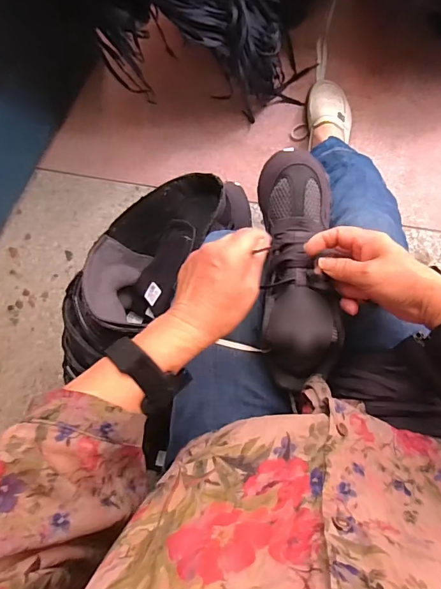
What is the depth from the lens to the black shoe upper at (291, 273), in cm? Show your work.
Edges: (297, 149), (299, 392)
Real size parallel to the image plane ≈ 25.4 cm
Size in pixels = √((299 - 297)² + (392 - 149)²) = 243 px
Focal length ≈ 410 px
Depth = focal length × real size / size in pixels = 410 × 25.4 / 243 = 42.9 cm
